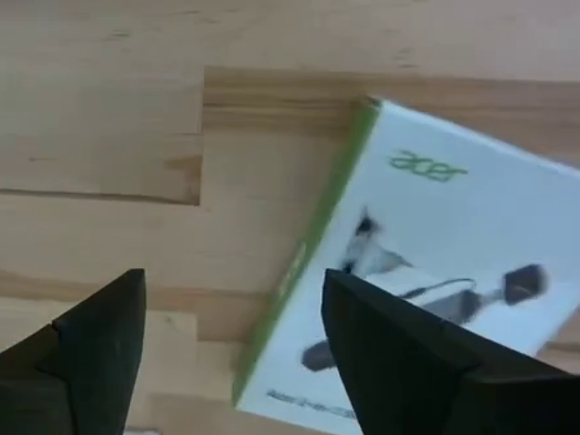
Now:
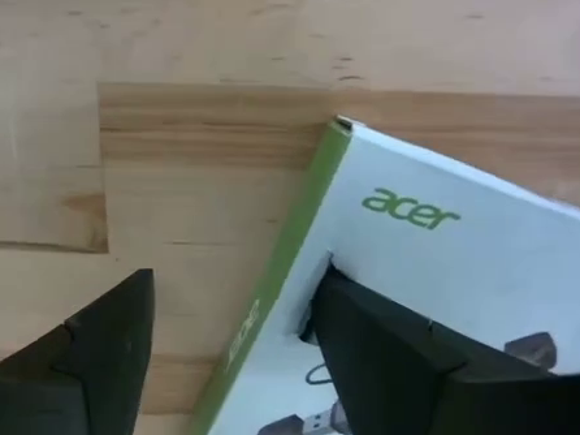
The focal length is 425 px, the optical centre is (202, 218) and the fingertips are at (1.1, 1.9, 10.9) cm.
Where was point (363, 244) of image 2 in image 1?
[389, 196]
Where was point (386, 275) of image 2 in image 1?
[411, 222]
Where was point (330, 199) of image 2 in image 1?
[364, 161]
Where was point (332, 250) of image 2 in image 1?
[365, 202]
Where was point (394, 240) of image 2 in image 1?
[414, 192]
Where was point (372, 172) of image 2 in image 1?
[397, 138]
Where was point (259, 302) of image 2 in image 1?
[305, 246]
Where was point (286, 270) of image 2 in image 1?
[326, 220]
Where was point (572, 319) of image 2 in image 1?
[563, 253]
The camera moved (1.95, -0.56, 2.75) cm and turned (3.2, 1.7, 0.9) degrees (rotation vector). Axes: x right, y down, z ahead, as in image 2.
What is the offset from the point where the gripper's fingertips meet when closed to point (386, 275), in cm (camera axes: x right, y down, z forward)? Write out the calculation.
Same point in image 1: (411, 222)
Lens distortion: small
Corrected for the turn = (411, 222) rotated by (-3.2, -1.7, -0.9) degrees = (396, 242)
Disparity in y = 242 − 275 = -33 px
Pixels from centre = 242 − 218 = 24 px
Depth = (focal length × move down − pixels from centre × move ahead) / disparity = (425 × (-0.56) − 24 × 2.75) / (-33) = (-238 − 66) / (-33) = -304 / (-33) = 9.2 cm
Right of the camera = (x − centre x) × depth / focal length = (386 − 202) × 9.2 / 425 = 4.0 cm
Down from the camera = (y − centre y) × depth / focal length = (275 − 218) × 9.2 / 425 = 1.2 cm
Offset = (right, down, depth) − fingertips = (4.0, 1.2, 9.2) − (1.1, 1.9, 10.9) = (2.9, -0.7, -1.7) cm
Between the fingers? maybe
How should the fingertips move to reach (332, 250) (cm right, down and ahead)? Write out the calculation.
Same point in image 1: (365, 202)
Lens distortion: small
Corrected for the turn = (365, 202) rotated by (-3.2, -1.7, -0.9) degrees = (351, 223)
Disparity in y = 223 − 250 = -27 px
Pixels from centre = 223 − 218 = 5 px
Depth = (focal length × move down − pixels from centre × move ahead) / disparity = (425 × (-0.56) − 5 × 2.75) / (-27) = (-238 − 13.75) / (-27) = -251.75 / (-27) = 9.3 cm
Right of the camera = (x − centre x) × depth / focal length = (332 − 202) × 9.3 / 425 = 2.8 cm
Down from the camera = (y − centre y) × depth / focal length = (250 − 218) × 9.3 / 425 = 0.7 cm
Offset = (right, down, depth) − fingertips = (2.8, 0.7, 9.3) − (1.1, 1.9, 10.9) = (1.7, -1.2, -1.6) cm
Between the fingers? maybe
